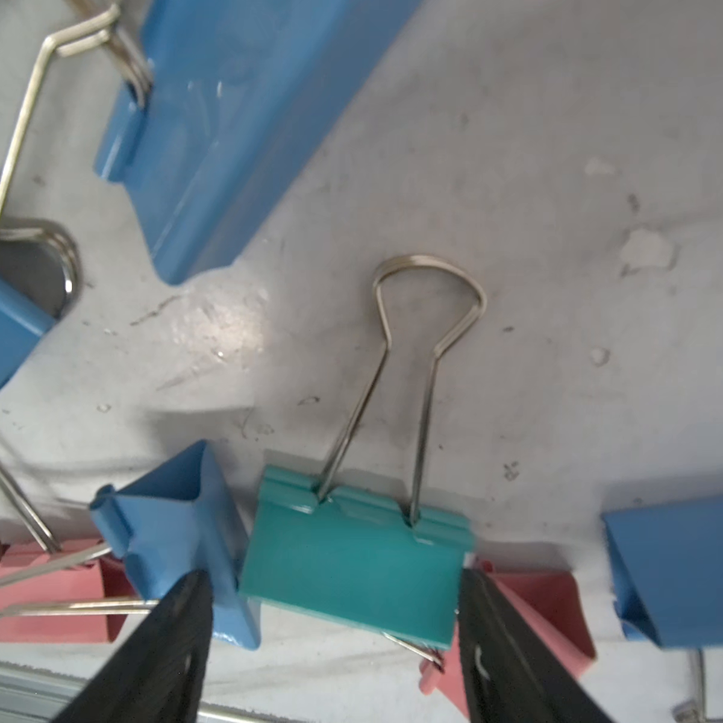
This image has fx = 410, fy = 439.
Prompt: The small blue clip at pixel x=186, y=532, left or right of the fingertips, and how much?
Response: Left 1.2 in.

